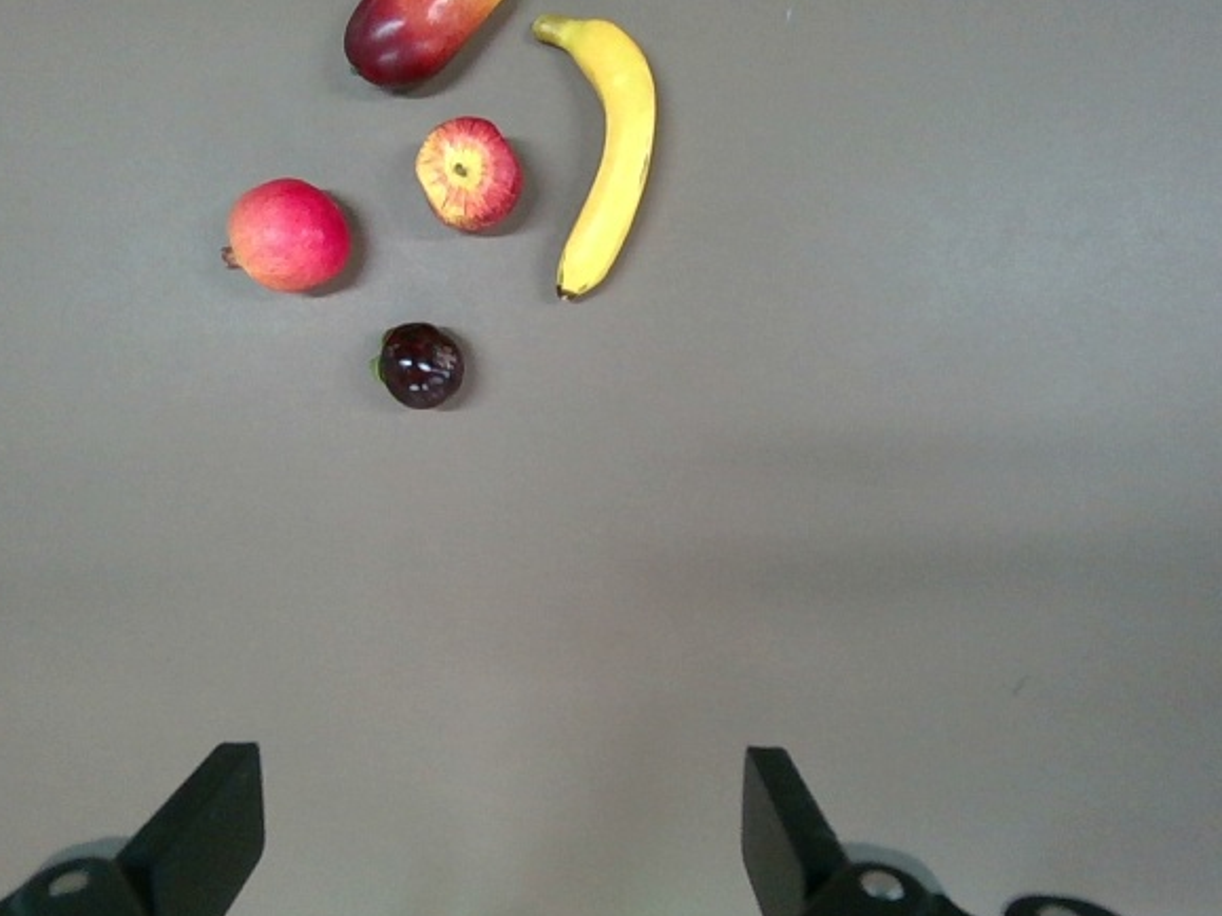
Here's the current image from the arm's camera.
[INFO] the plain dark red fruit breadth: 6.0 cm
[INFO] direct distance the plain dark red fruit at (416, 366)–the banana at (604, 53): 24.2 cm
